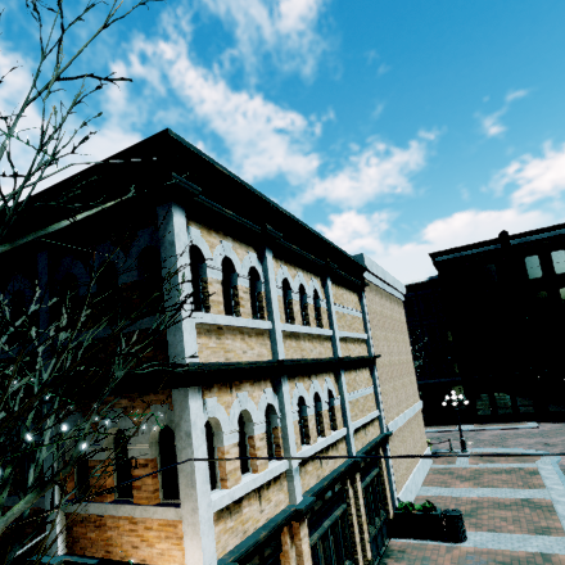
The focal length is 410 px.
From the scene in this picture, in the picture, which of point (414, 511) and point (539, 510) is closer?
point (414, 511)

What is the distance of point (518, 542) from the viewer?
494 inches

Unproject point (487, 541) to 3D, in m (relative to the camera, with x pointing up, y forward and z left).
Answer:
(-8.21, 12.82, -6.45)

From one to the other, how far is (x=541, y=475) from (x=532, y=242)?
2189 centimetres

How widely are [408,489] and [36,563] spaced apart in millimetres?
17464

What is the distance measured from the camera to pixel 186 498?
5.41 meters

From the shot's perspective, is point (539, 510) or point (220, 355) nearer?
point (220, 355)

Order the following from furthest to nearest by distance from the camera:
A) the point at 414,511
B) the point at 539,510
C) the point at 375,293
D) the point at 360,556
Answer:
the point at 375,293 > the point at 539,510 > the point at 414,511 > the point at 360,556

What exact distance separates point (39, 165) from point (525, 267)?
126 feet

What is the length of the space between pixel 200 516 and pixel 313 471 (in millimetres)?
4406

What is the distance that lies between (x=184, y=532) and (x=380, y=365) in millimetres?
13019

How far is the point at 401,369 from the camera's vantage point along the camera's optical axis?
828 inches

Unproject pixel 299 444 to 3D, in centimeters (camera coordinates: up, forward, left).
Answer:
(-357, 880, -36)

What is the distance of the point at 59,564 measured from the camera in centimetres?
612

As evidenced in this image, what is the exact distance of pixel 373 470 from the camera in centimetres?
1387

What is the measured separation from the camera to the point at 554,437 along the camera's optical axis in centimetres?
2718

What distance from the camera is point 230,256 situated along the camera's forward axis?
7777 millimetres

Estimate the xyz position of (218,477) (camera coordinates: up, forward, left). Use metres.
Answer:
(-3.11, 6.30, 1.03)

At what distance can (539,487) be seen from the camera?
17.5m

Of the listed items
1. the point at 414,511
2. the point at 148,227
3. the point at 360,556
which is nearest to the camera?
the point at 148,227

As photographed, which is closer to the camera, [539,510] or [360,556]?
[360,556]

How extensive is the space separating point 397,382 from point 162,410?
1566cm

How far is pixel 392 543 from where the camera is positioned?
1332 cm
